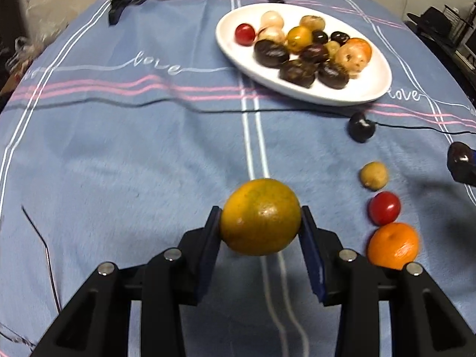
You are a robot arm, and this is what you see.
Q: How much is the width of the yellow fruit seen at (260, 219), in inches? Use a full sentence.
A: The yellow fruit seen at (260, 219) measures 1.5 in across.
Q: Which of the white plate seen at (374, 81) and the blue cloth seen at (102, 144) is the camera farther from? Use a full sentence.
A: Looking at the white plate seen at (374, 81) and the blue cloth seen at (102, 144), the one further back is the white plate.
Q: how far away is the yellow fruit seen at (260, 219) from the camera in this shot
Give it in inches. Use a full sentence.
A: The camera sees the yellow fruit seen at (260, 219) at a depth of 3.9 in.
